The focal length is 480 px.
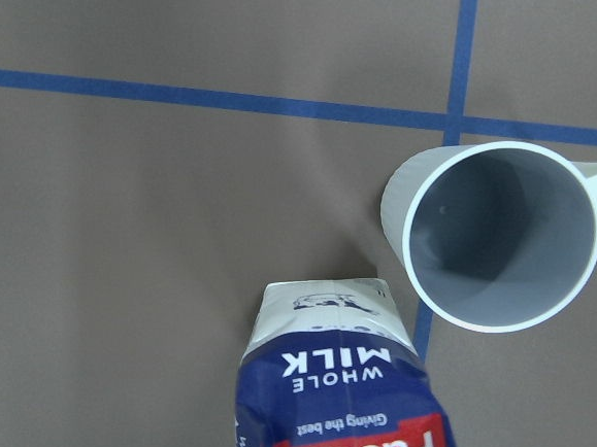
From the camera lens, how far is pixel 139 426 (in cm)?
32.3

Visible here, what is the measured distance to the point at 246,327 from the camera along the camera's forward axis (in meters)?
0.310

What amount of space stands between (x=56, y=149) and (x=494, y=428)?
0.333m

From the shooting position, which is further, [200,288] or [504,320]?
[200,288]

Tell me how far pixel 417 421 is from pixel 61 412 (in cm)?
26.2

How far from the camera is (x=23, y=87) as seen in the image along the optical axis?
0.289 metres

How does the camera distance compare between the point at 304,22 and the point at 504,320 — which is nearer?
the point at 504,320

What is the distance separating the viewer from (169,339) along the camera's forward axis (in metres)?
0.312

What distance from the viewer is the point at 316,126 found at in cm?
28.8

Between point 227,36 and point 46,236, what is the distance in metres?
0.167

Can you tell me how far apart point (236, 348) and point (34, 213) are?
0.499 ft

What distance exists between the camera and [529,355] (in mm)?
308

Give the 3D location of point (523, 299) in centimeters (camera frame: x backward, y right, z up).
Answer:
(-22.4, 10.6, -3.6)

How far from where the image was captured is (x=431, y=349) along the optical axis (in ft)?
1.015

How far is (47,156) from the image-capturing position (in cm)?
29.6

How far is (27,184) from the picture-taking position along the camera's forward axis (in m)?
0.299

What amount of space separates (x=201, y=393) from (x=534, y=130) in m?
0.268

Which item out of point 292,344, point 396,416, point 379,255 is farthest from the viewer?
point 379,255

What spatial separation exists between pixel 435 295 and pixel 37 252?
0.243m

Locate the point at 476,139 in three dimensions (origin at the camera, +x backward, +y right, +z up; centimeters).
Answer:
(-28.7, 10.8, 5.1)

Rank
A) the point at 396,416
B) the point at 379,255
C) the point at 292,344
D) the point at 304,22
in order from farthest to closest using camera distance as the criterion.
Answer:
the point at 379,255 → the point at 304,22 → the point at 292,344 → the point at 396,416

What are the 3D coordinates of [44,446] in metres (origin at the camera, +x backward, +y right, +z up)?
(-0.328, -0.172, -0.152)

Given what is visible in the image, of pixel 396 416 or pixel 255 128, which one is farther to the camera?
pixel 255 128
